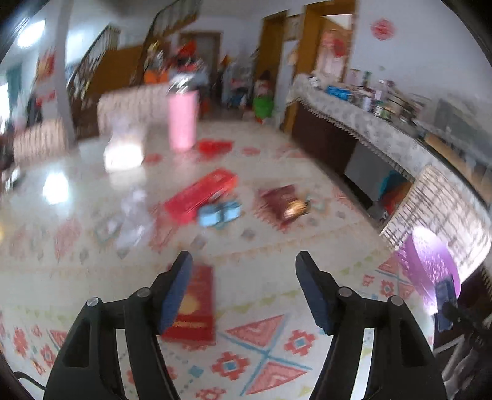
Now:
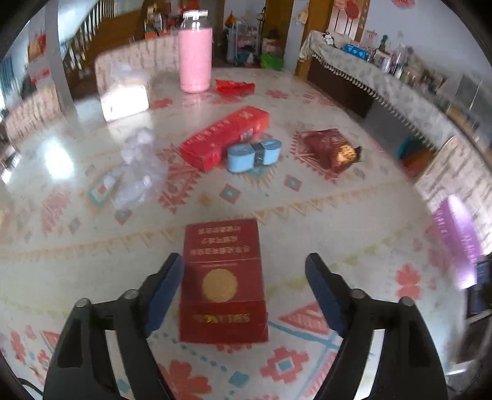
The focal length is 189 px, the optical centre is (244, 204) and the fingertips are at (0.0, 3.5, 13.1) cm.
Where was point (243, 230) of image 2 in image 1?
[203, 271]
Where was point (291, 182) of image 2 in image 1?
[246, 233]
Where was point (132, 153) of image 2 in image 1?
[129, 207]
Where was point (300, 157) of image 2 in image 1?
[259, 212]
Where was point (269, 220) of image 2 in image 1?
[225, 262]
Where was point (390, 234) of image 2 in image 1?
[338, 271]
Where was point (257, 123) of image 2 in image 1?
[225, 185]
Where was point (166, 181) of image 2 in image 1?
[154, 230]
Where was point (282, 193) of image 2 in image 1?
[238, 242]
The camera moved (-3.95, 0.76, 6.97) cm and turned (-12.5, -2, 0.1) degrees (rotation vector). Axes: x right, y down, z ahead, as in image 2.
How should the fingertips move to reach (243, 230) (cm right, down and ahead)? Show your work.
In image 1: (203, 271)
Lens distortion: too large to triangulate
Depth ≈ 13.9 cm
Right of the camera = (x − centre x) × depth ÷ focal length = (243 − 244) × 13.9 ÷ 189 = -0.1 cm
Down from the camera = (y − centre y) × depth ÷ focal length = (230 − 204) × 13.9 ÷ 189 = 1.9 cm
From the fingertips = (right, down, depth) − fingertips = (-0.1, 1.9, 13.9) − (0.0, 3.5, 13.1) = (-0.1, -1.6, 0.8) cm
Between the fingers? maybe
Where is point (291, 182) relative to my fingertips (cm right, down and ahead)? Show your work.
In image 1: (246, 233)
Lens distortion: small
Without the rotation = (246, 233) rotated by (12.5, 2, -0.1) degrees = (253, 192)
Parallax in x = 253 − 291 = -38 px
Pixels from centre = 253 − 244 = 9 px
Depth = (focal length × move right − pixels from centre × move ahead) ÷ parallax = (189 × (-3.95) − 9 × 6.97) ÷ (-38) = (-746.55 − 62.73) ÷ (-38) = -809.28 ÷ (-38) = 21.3 cm
Right of the camera = (x − centre x) × depth ÷ focal length = (291 − 244) × 21.3 ÷ 189 = 5.3 cm
Down from the camera = (y − centre y) × depth ÷ focal length = (182 − 204) × 21.3 ÷ 189 = -2.5 cm
From the fingertips = (right, down, depth) − fingertips = (5.3, -2.5, 21.3) − (0.0, 3.5, 13.1) = (5.3, -6.0, 8.2) cm
Between the fingers? no
